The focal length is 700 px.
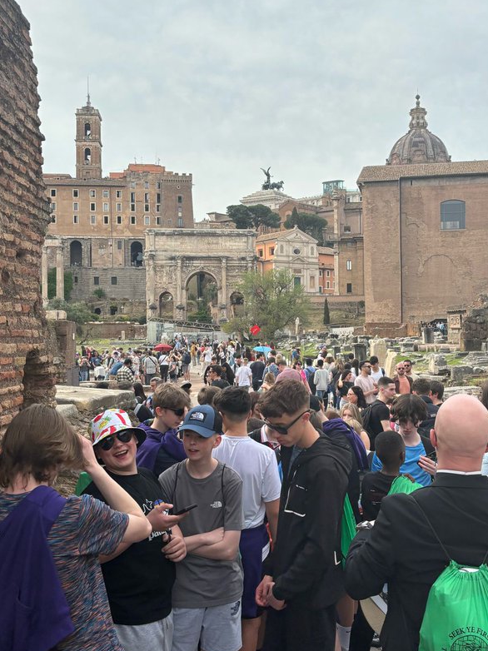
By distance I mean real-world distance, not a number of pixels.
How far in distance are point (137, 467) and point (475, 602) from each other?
5.72ft

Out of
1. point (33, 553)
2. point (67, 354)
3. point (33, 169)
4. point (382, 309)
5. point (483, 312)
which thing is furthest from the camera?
point (382, 309)

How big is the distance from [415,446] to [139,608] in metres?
2.30

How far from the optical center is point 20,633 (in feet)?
8.09

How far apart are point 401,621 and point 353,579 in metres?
0.22

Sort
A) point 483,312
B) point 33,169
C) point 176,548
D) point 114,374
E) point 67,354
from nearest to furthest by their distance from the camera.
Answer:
point 176,548, point 33,169, point 67,354, point 114,374, point 483,312

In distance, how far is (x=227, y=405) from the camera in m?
4.07

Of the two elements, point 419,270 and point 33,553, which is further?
point 419,270

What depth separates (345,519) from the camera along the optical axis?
3539mm

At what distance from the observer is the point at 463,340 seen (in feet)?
102

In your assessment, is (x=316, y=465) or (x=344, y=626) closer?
(x=316, y=465)

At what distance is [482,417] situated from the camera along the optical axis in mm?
2418

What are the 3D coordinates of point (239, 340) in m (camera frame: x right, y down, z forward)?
(-0.22, 0.85, 38.56)

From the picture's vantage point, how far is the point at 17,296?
16.6 ft

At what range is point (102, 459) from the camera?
318 cm

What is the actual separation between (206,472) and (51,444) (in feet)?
3.75

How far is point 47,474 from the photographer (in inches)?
100

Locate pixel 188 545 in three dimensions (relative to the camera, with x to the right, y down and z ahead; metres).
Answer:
(-0.26, 1.04, 3.35)

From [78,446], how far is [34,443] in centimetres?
22

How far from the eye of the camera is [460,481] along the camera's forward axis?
2.38m

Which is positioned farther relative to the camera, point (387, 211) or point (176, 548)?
point (387, 211)

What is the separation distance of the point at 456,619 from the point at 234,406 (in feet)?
6.69

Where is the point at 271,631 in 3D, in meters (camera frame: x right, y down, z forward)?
(0.13, 1.42, 3.27)
